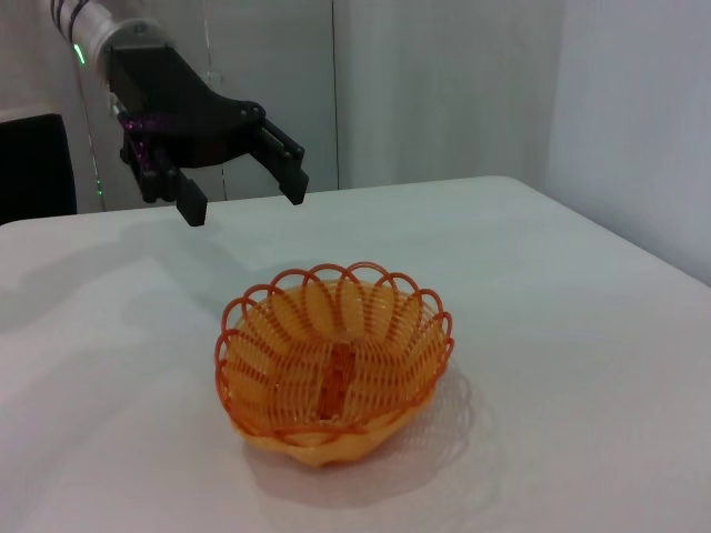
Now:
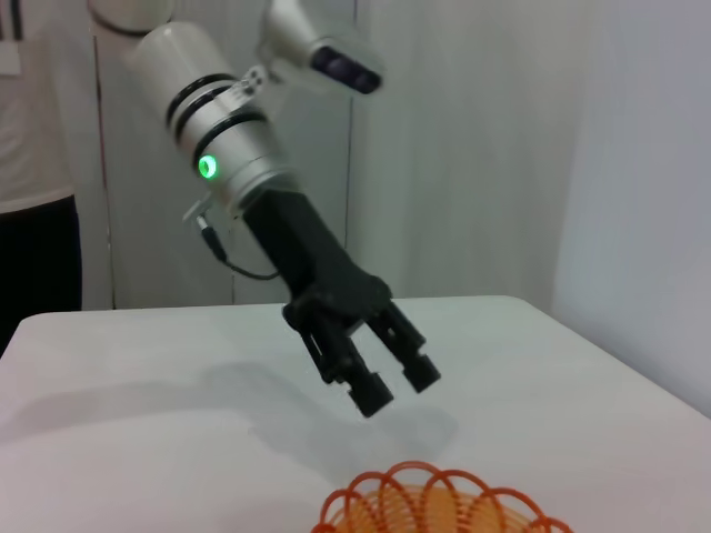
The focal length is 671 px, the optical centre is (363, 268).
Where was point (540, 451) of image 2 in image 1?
[532, 328]
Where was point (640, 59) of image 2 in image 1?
out of view
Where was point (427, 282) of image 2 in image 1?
[420, 171]
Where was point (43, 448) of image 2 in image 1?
[22, 352]
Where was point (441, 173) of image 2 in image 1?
[430, 52]
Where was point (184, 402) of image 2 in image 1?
[166, 300]
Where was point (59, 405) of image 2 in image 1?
[36, 310]
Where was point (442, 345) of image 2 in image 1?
[433, 231]
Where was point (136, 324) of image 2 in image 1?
[114, 226]
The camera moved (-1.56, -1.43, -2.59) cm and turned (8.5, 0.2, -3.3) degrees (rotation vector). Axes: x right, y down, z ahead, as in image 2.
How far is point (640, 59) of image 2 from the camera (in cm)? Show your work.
Match in image 1: out of view, so can't triangulate
Estimated depth ≈ 72.3 cm
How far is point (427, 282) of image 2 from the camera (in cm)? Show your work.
Match in image 1: (420, 171)
Lens distortion: small
Without the rotation = (420, 171) rotated by (-8.5, -0.2, 3.3) degrees = (420, 275)
Disparity in x = 420 − 427 = -7 px, too small to triangulate
Estimated depth ≈ 129.2 cm
